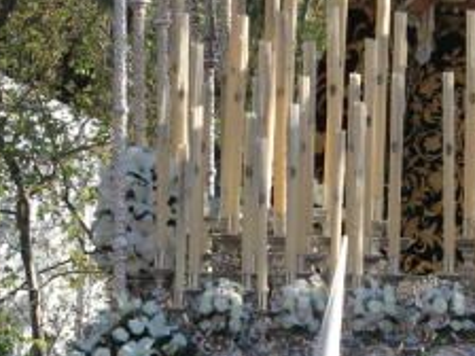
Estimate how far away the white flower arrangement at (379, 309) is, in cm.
1437.5
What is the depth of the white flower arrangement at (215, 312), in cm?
1437.5
